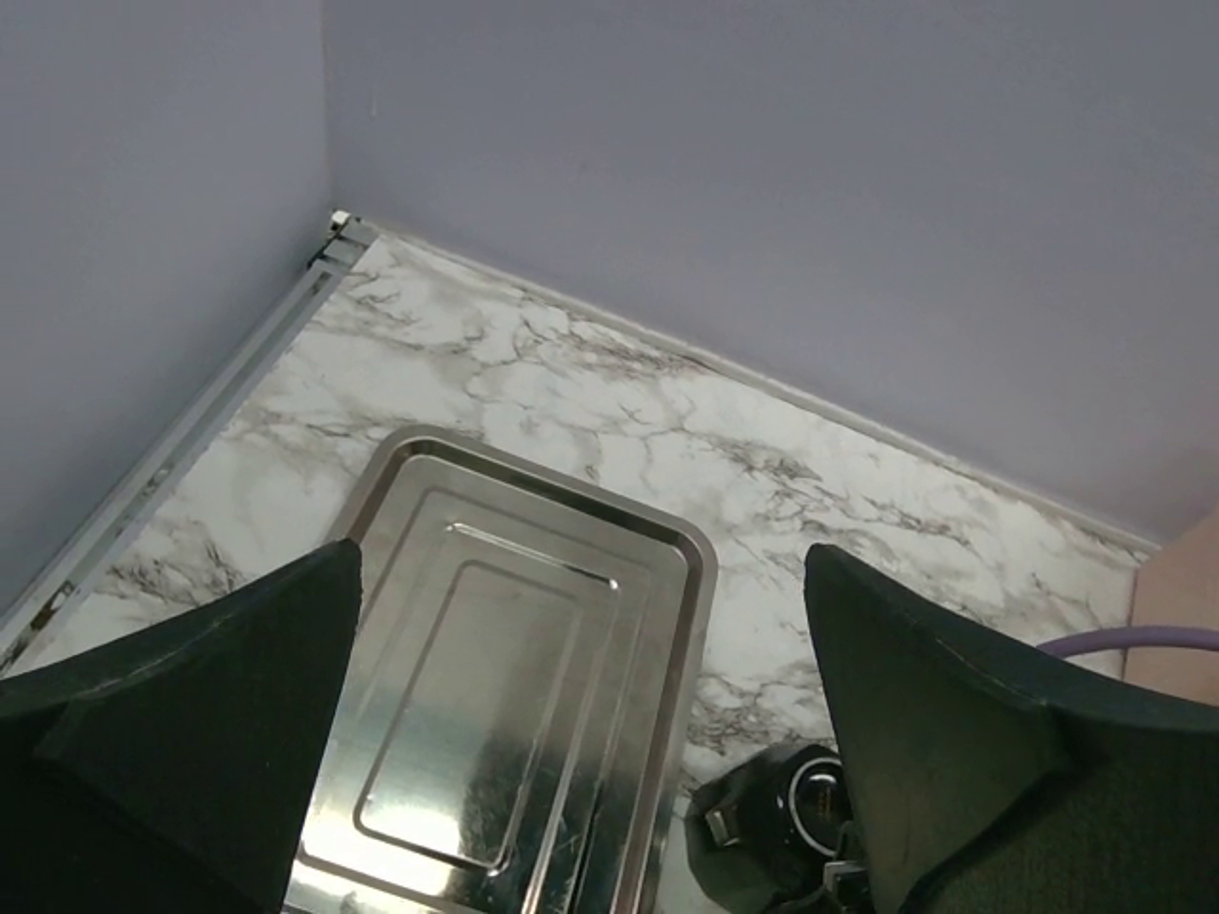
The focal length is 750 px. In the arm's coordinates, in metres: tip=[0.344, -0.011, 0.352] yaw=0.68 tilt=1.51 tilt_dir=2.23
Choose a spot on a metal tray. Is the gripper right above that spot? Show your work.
Metal tray: at (498, 779)
Where the gripper would land: (434, 848)
Offset right in the picture ~ 0.032 m
Offset up in the picture ~ 0.037 m
Picture right, in the arm's axes = (cos(yaw), sin(yaw)) = (cos(0.68), sin(0.68)) = (0.778, 0.629)
Picture up, in the arm's axes = (-sin(yaw), cos(yaw)) = (-0.629, 0.778)
Move = offset right * picture right + offset up * picture up = 0.032 * (0.778, 0.629) + 0.037 * (-0.629, 0.778) = (0.002, 0.049) m
Target = tip + move = (0.344, -0.011) + (0.002, 0.049) = (0.346, 0.038) m
Distance to move = sqrt(0.002**2 + 0.049**2) = 0.049 m
Lined up (within 0.02 m)? 0.049 >= 0.02, so no
